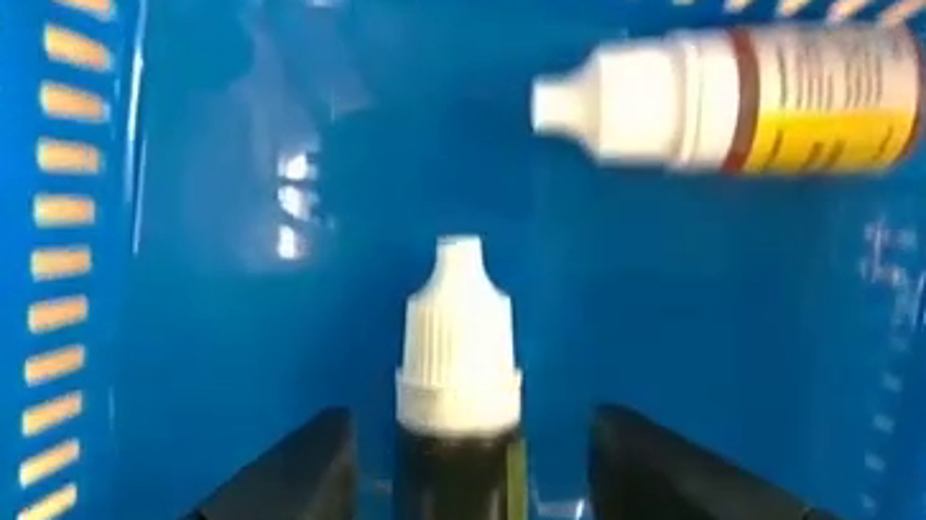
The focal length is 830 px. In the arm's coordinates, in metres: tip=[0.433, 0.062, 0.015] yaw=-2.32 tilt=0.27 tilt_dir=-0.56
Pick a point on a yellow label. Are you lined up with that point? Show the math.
Yellow label: at (751, 103)
Going straight down, the gripper lands at: (491, 453)
Offset right in the image: about 0.031 m
Offset up in the image: about 0.046 m
Image right, in the arm's axes = (cos(yaw), sin(yaw)) = (cos(-2.32), sin(-2.32)) = (-0.681, -0.732)
Image up, in the arm's axes = (-sin(yaw), cos(yaw)) = (0.732, -0.681)
Move = offset right * image right + offset up * image up = 0.031 * (-0.681, -0.732) + 0.046 * (0.732, -0.681) = (0.013, -0.054) m
Target = tip + move = (0.433, 0.062) + (0.013, -0.054) = (0.446, 0.008) m
Length of the move = sqrt(0.013^2 + (-0.054)^2) = 0.056 m
Lined up (within 0.02 m)? 0.056 >= 0.02, so no
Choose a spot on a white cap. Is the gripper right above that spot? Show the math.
White cap: at (460, 350)
Going straight down, the gripper lands at: (491, 453)
Offset right in the image: about -0.005 m
Offset up in the image: about 0.014 m
Image right, in the arm's axes = (cos(yaw), sin(yaw)) = (cos(-2.32), sin(-2.32)) = (-0.681, -0.732)
Image up, in the arm's axes = (-sin(yaw), cos(yaw)) = (0.732, -0.681)
Move = offset right * image right + offset up * image up = -0.005 * (-0.681, -0.732) + 0.014 * (0.732, -0.681) = (0.014, -0.006) m
Target = tip + move = (0.433, 0.062) + (0.014, -0.006) = (0.447, 0.056) m
Length of the move = sqrt(0.014^2 + (-0.006)^2) = 0.015 m
Lined up (within 0.02 m)? 0.015 < 0.02, so yes
